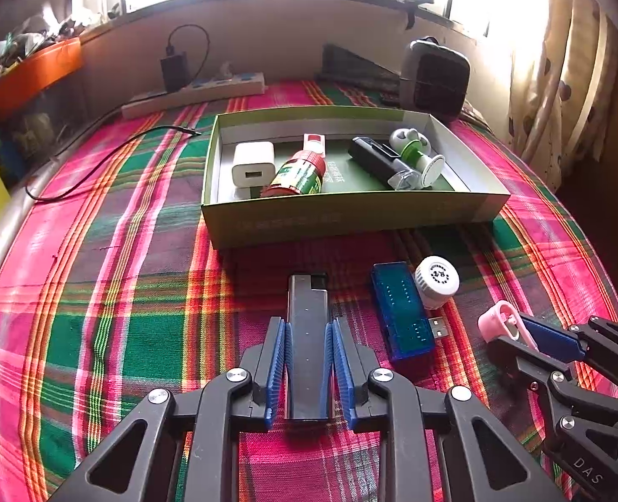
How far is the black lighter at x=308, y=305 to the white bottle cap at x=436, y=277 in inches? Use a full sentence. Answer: The distance of the black lighter at x=308, y=305 from the white bottle cap at x=436, y=277 is about 2.9 inches.
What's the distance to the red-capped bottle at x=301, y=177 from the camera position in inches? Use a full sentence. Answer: The scene depth at the red-capped bottle at x=301, y=177 is 6.0 inches.
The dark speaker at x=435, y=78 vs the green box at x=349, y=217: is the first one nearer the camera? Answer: No
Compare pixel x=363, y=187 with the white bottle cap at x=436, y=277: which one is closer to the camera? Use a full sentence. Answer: Depth-wise, of pixel x=363, y=187 and the white bottle cap at x=436, y=277, the nearer is the white bottle cap at x=436, y=277.
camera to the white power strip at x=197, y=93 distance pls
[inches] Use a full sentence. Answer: The white power strip at x=197, y=93 lies at roughly 13.3 inches from the camera.
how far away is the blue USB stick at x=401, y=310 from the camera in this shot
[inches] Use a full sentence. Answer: The distance between the camera and the blue USB stick at x=401, y=310 comes out to 4.9 inches.
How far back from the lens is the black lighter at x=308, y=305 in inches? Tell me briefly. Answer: The black lighter at x=308, y=305 sits 5.0 inches from the camera.
